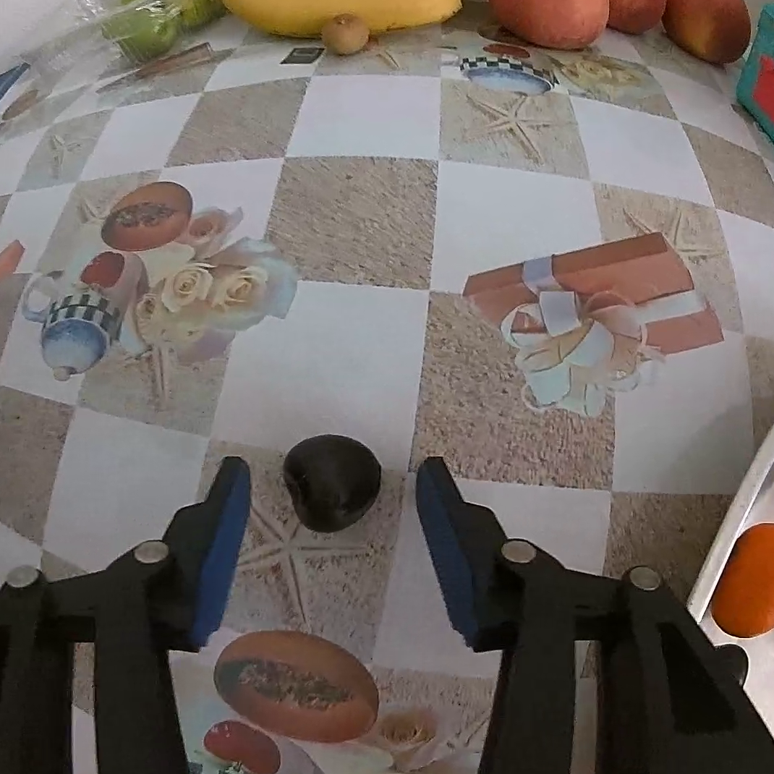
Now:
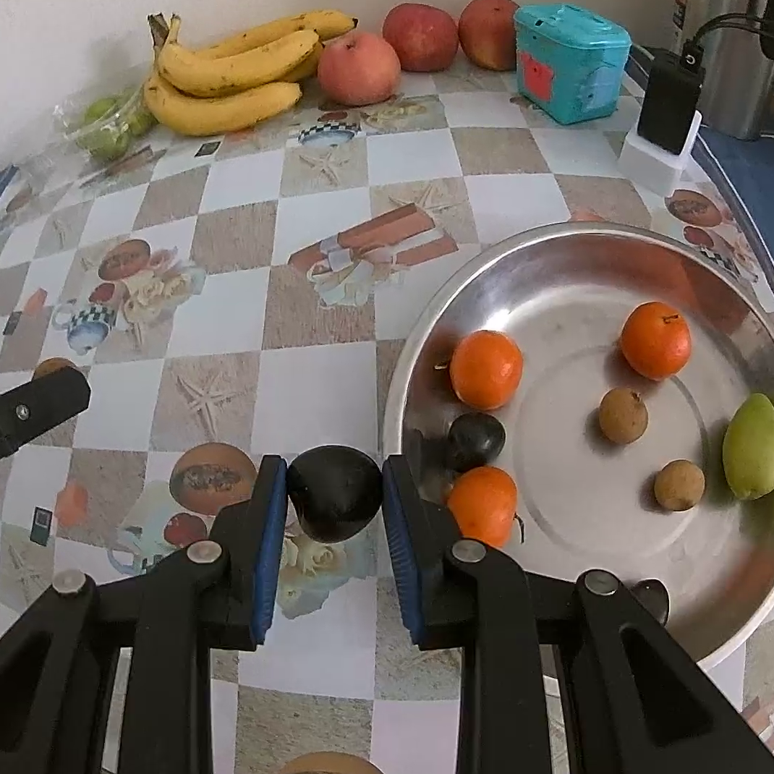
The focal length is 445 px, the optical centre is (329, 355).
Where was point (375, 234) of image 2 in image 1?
[612, 276]
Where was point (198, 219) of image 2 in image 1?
[285, 166]
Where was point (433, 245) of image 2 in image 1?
[694, 323]
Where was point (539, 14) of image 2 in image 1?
out of view
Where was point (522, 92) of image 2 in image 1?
[743, 101]
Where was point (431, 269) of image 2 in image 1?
[697, 369]
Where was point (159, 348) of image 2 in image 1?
[197, 411]
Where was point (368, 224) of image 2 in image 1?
[600, 253]
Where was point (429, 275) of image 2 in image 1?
[690, 377]
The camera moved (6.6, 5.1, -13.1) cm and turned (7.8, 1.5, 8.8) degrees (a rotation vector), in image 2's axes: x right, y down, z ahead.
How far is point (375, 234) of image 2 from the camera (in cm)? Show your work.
Same point in image 1: (612, 276)
Lens distortion: too large to triangulate
Depth by eye: about 27.3 cm
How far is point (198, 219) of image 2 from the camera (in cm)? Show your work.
Same point in image 1: (285, 166)
Lens distortion: too large to triangulate
Depth by eye: about 32.0 cm
